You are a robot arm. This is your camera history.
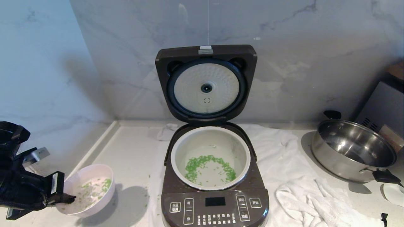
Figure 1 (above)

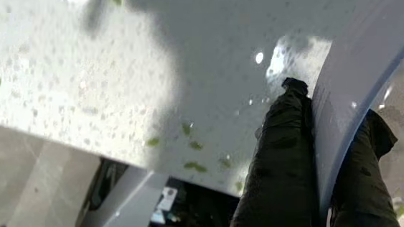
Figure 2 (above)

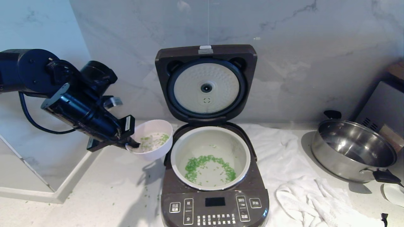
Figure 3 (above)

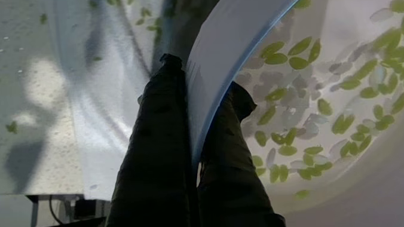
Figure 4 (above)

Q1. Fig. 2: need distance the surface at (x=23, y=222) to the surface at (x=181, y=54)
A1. That's roughly 121.9 centimetres.

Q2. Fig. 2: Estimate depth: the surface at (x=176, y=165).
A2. 31.3 centimetres from the camera.

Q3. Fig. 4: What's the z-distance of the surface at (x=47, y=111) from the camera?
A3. About 35.1 centimetres.

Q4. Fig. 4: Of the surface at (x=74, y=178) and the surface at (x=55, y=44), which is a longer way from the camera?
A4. The surface at (x=74, y=178) is the farther one.

